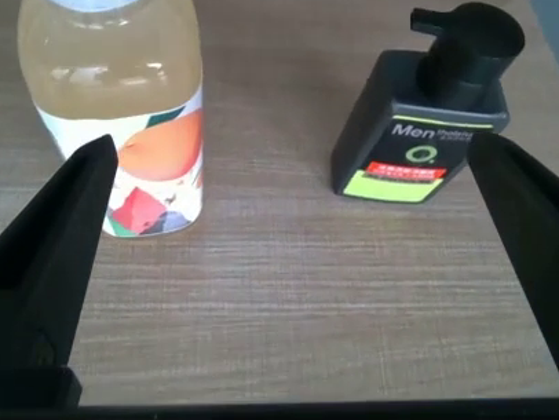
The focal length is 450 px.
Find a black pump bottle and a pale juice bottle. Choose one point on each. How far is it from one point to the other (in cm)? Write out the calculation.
Black pump bottle: at (413, 110), depth ≈ 20.7 cm
Pale juice bottle: at (113, 103), depth ≈ 16.2 cm
Gap in the image plane ≈ 12.5 cm
Depth gap = 20.7 − 16.2 = 4.5 cm
Distance = √(gap in the image plane² + depth gap²) = √(12.5² + 4.5²) = 13.3 cm
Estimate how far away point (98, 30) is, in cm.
14.7
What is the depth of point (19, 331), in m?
0.071
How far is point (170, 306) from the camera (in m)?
0.251
